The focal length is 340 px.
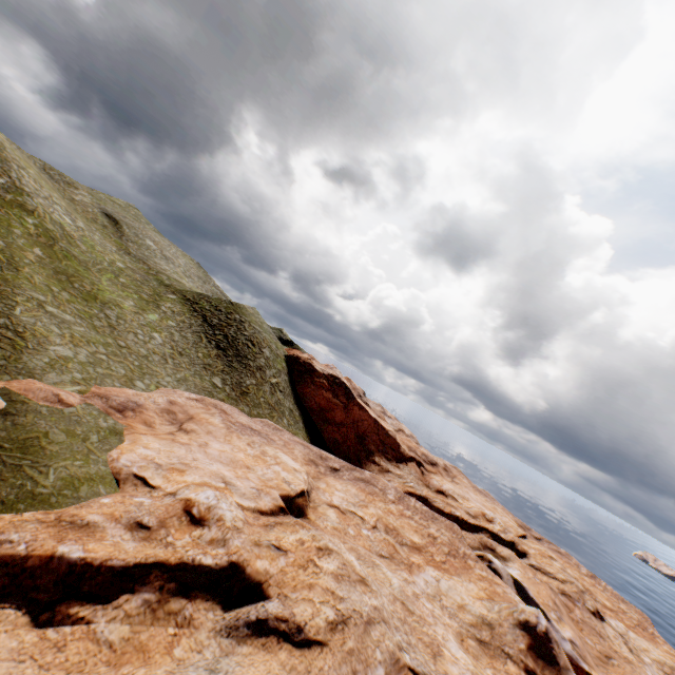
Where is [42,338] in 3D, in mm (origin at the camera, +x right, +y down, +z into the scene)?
(-19830, 35, 22703)

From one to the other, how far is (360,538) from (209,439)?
13909 millimetres

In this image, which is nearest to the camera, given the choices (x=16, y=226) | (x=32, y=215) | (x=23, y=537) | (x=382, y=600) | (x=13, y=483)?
(x=23, y=537)

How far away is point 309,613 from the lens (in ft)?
46.3

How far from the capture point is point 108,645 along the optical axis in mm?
11375

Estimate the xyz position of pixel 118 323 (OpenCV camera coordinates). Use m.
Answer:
(-20.35, -1.32, 31.39)

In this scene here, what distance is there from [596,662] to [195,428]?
4052 centimetres

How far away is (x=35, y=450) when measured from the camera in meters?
16.3

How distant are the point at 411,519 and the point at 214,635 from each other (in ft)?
76.2

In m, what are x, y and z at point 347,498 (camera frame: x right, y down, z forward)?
(0.91, 14.59, 30.61)

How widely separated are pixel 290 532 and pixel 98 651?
29.6ft

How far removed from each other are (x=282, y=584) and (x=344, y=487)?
17.4m

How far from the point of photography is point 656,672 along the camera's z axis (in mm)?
35156

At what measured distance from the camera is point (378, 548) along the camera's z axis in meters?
26.0

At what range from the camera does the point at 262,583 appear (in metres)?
14.9

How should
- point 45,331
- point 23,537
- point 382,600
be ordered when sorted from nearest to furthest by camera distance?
1. point 23,537
2. point 382,600
3. point 45,331

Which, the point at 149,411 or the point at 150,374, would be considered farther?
the point at 150,374

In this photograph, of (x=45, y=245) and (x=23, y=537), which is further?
(x=45, y=245)

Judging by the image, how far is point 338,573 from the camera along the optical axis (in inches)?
669

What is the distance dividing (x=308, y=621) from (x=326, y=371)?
38812mm

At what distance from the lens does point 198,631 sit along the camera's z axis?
42.5ft

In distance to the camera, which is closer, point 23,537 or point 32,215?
point 23,537

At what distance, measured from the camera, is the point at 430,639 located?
719 inches
